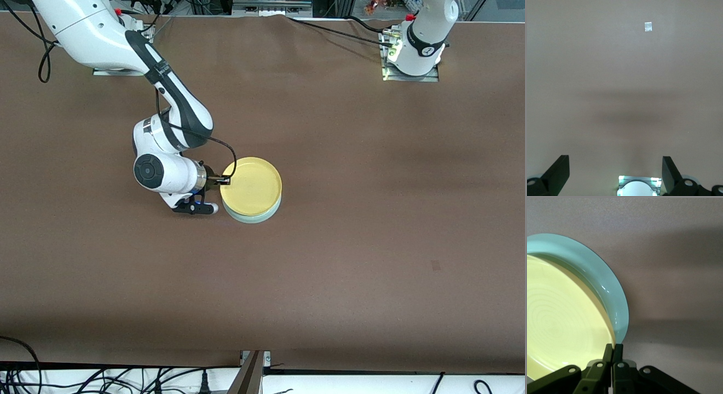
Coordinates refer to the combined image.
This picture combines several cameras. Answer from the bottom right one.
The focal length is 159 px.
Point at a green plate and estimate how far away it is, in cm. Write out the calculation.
Position in the image: (604, 287)
Edge pixels: (531, 235), (629, 317)
Apparent span = √((629 - 531)² + (317 - 235)²) = 128 px
True span ≈ 14.2 cm
Distance from the camera = focal length × true span / apparent span = 159 × 14.2 / 128 = 17.6 cm
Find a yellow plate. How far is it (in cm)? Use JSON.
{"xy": [548, 324], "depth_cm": 19.1}
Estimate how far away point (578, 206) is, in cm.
14.9
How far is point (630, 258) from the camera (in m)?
0.157
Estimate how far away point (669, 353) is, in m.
0.193
